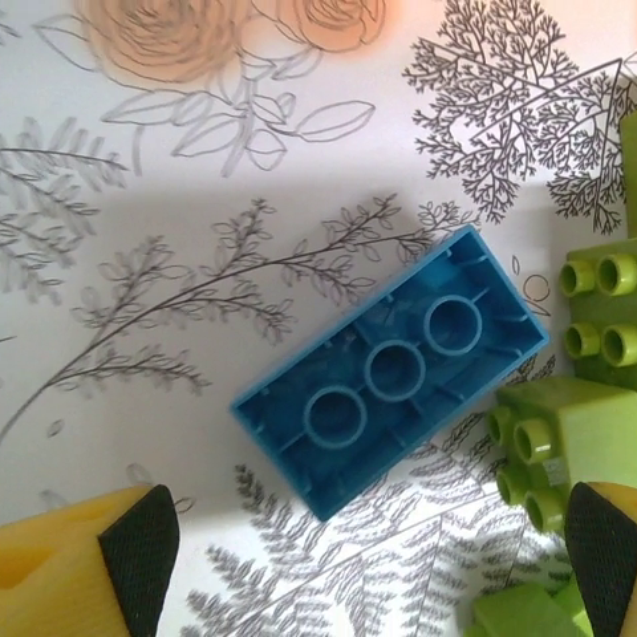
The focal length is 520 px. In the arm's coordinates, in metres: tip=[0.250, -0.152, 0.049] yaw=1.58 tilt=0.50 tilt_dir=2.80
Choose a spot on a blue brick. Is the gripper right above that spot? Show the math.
Blue brick: pixel (390, 372)
Spot straight below the gripper: (354, 478)
Offset right in the picture ~ 0.009 m
Offset up in the picture ~ 0.022 m
Picture right, in the arm's axes = (cos(yaw), sin(yaw)) = (cos(1.58), sin(1.58)) = (-0.009, 1.000)
Picture up, in the arm's axes = (-sin(yaw), cos(yaw)) = (-1.000, -0.009)
Move = offset right * picture right + offset up * picture up = 0.009 * (-0.009, 1.000) + 0.022 * (-1.000, -0.009) = (-0.022, 0.009) m
New position = tip + move = (0.250, -0.152) + (-0.022, 0.009) = (0.228, -0.143) m
Distance to move = sqrt((-0.022)**2 + 0.009**2) = 0.024 m
Lined up (within 0.02 m)? 0.024 >= 0.02, so no
